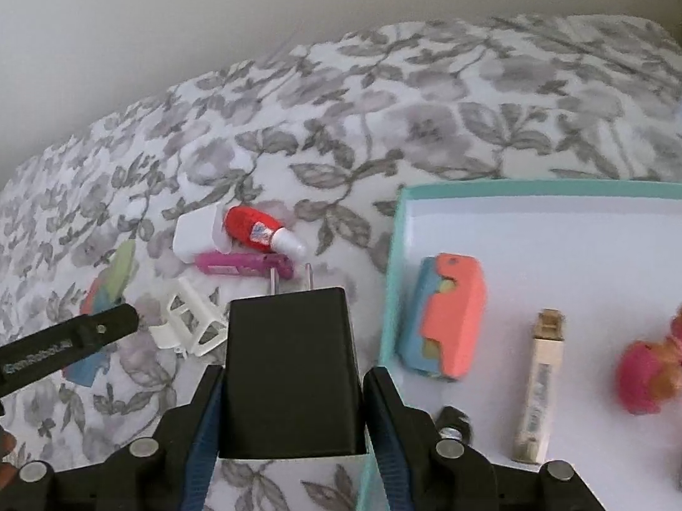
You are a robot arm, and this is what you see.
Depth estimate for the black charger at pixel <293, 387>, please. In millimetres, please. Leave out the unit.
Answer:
105
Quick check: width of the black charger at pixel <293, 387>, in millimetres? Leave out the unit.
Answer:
39
